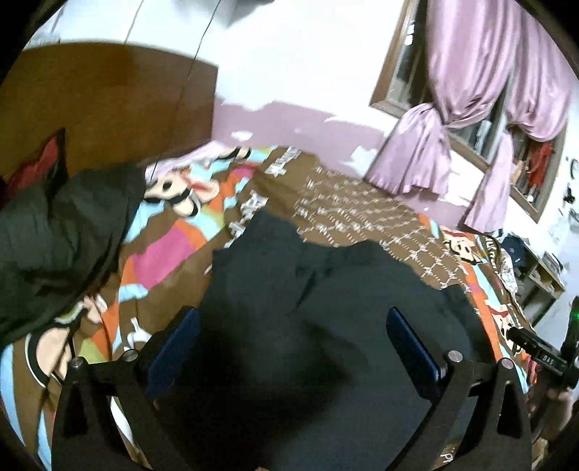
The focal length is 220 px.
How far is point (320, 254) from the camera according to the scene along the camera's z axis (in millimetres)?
260

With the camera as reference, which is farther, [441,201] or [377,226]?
[441,201]

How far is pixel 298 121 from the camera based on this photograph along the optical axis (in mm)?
1088

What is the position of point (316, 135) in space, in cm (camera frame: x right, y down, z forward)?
(14.0, -59.4, 111.5)

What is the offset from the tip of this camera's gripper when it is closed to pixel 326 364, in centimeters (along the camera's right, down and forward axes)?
(2.8, 5.9, 2.2)

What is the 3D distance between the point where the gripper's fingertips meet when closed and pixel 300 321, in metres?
0.061

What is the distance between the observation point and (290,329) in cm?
17.3

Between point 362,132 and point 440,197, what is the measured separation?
25.08 inches

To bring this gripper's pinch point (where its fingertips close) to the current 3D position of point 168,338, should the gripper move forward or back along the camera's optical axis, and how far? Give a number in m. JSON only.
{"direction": "back", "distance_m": 0.055}

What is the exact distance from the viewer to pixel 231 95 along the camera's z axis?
1042 millimetres

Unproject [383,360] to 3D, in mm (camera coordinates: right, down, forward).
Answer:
(79, 101, 161)

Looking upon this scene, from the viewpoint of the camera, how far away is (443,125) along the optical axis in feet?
3.029

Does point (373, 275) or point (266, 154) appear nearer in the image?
point (373, 275)

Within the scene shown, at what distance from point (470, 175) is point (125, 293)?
165.3cm

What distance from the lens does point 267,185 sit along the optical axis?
0.752 m

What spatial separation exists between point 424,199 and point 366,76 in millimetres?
795

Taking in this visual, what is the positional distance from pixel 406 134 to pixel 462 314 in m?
1.001

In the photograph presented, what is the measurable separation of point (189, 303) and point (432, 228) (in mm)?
1116

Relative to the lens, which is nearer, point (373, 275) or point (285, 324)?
point (285, 324)

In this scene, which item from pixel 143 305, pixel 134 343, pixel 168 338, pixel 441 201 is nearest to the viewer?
pixel 168 338

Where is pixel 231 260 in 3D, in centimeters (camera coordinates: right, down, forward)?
(-5.8, 1.7, 21.0)

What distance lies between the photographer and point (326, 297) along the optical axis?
204 mm

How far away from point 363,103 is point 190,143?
3.053ft

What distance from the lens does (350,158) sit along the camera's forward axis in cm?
115.1

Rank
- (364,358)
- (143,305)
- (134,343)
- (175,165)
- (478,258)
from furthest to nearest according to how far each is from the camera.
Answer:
(478,258)
(175,165)
(143,305)
(134,343)
(364,358)

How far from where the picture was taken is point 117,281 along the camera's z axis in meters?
0.298

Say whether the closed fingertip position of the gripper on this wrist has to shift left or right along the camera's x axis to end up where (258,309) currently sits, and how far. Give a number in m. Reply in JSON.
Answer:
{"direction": "left", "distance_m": 0.027}
